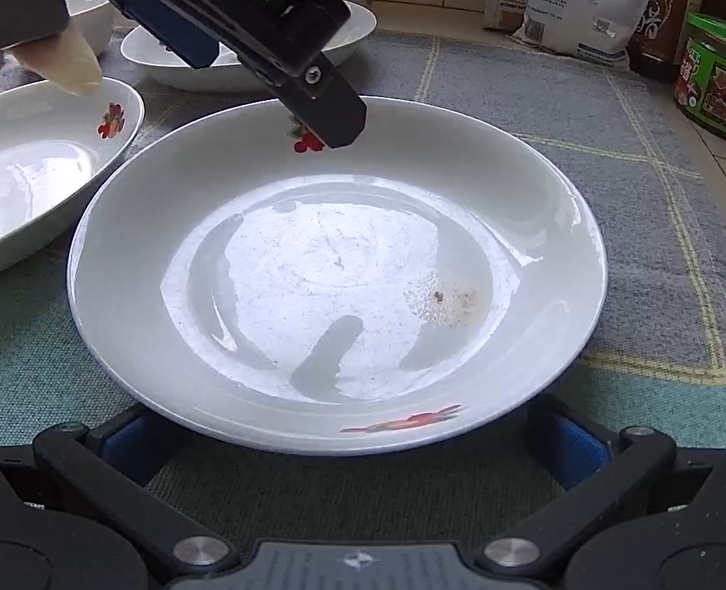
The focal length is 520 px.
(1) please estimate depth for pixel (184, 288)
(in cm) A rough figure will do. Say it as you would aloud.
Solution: eighteen centimetres
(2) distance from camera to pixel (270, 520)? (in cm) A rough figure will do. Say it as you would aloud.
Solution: thirteen centimetres
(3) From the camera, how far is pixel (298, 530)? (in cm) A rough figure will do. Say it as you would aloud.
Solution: thirteen centimetres
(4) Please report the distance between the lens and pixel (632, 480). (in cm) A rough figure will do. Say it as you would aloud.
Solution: seven centimetres
